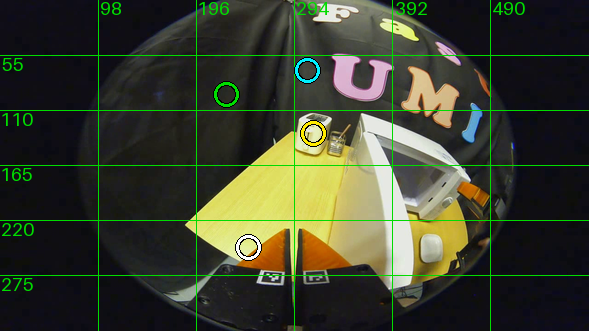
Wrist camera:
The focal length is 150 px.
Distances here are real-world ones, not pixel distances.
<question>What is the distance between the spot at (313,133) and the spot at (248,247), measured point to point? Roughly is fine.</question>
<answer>about 54 cm</answer>
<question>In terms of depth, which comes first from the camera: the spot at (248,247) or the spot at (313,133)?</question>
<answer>the spot at (248,247)</answer>
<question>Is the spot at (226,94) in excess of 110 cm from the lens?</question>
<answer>no</answer>
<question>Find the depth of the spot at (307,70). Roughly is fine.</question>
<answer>about 68 cm</answer>
